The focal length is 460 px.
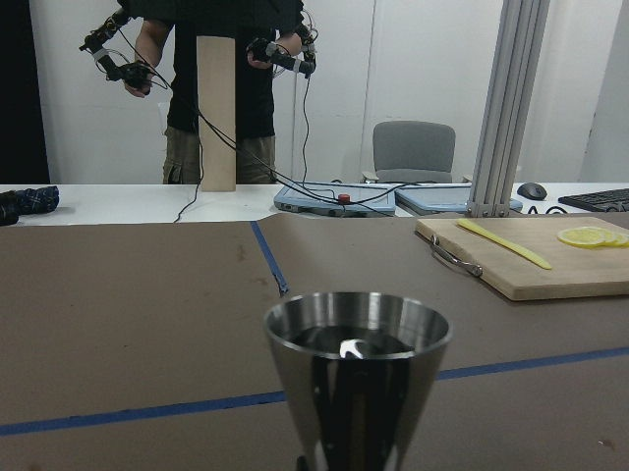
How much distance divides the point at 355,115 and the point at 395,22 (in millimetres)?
545

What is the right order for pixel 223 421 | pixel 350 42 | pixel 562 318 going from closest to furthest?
1. pixel 223 421
2. pixel 562 318
3. pixel 350 42

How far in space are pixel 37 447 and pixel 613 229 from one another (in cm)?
77.6

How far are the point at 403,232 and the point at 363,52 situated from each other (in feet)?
7.005

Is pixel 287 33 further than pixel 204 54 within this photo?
Yes

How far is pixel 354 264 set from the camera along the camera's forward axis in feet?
1.814

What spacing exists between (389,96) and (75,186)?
6.381 feet

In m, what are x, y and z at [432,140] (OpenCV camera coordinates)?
(0.611, -0.505, 2.369)

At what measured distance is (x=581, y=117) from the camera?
238.5cm

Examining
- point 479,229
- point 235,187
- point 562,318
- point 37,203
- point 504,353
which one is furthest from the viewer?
point 235,187

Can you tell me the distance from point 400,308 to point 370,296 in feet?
0.051

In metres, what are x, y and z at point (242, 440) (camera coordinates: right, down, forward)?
(-0.045, 0.124, 0.279)

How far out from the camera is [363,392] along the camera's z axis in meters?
0.167

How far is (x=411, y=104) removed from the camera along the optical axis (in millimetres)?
2741

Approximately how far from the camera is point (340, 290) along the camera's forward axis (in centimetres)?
48.4

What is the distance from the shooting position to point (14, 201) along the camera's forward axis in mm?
936

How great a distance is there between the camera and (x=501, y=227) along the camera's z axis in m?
0.672

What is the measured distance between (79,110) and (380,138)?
1.516m

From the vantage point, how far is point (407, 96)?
271.5cm

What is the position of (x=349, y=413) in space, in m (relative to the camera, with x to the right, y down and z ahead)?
(0.013, 0.066, 0.171)

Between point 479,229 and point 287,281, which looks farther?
point 479,229

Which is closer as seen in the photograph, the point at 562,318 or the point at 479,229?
the point at 562,318

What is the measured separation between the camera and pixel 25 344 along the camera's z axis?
36.0 centimetres
